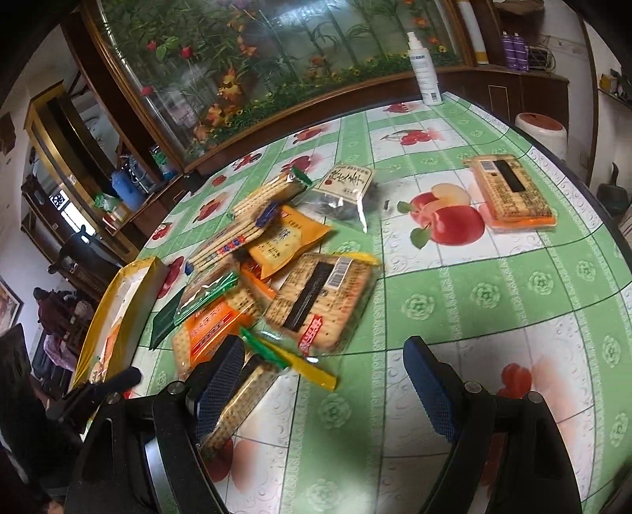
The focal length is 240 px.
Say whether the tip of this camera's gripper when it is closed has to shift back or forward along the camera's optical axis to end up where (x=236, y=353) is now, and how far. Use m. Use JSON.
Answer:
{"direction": "back", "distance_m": 0.028}

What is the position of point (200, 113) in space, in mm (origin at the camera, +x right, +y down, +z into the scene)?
(-708, -924, 1064)

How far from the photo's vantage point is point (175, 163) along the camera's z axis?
1.258 meters

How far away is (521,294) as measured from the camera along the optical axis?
12.4cm

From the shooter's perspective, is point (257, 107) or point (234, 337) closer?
point (234, 337)

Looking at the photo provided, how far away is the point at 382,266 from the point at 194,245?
327mm

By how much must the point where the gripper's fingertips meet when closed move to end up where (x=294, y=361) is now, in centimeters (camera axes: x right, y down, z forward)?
(-2.0, 2.5, 2.9)

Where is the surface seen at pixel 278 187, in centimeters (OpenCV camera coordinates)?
(-4.8, -9.5, 25.7)

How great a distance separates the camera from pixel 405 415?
4.56 inches

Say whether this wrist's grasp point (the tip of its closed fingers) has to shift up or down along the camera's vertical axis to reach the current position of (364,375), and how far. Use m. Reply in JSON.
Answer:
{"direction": "down", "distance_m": 0.028}

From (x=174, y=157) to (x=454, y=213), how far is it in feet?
5.404

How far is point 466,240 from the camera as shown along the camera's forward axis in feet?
0.559

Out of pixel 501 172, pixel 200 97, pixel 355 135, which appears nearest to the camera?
pixel 501 172

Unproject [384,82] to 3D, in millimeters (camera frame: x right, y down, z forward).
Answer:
(300, -912, 875)

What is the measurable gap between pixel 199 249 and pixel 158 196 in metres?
1.445

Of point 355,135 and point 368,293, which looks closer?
point 368,293

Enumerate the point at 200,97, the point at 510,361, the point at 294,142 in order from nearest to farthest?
1. the point at 510,361
2. the point at 294,142
3. the point at 200,97

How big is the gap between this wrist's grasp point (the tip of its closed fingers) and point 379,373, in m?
0.044

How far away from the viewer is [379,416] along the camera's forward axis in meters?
0.121

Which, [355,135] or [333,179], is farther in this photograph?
[355,135]

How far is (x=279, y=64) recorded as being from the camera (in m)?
0.890

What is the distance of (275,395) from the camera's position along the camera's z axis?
156mm

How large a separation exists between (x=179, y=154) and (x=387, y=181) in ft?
5.122

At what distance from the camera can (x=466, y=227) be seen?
177 millimetres

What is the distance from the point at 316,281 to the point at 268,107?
1.289 m

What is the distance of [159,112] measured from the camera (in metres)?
1.023

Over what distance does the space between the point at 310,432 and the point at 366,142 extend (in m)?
0.398
